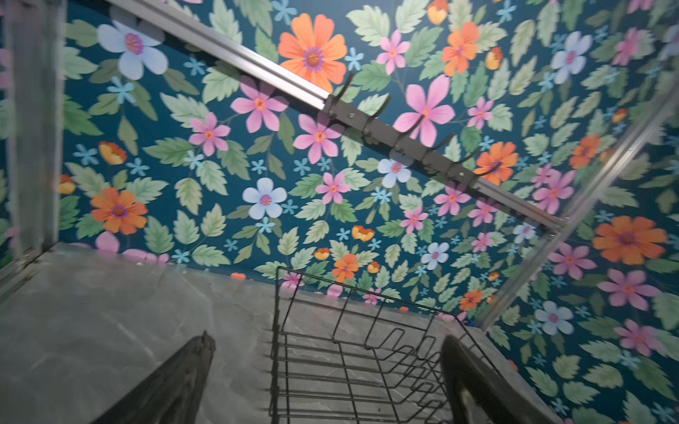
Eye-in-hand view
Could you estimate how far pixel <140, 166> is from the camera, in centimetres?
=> I'd estimate 42.5 centimetres.
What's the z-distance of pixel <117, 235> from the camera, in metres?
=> 0.464 metres or so.
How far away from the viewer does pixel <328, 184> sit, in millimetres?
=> Around 524 millimetres.
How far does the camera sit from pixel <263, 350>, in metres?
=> It's about 0.413 metres away.
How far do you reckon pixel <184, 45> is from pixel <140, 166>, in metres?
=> Approximately 0.207 metres.
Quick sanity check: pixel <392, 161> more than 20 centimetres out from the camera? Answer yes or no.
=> yes
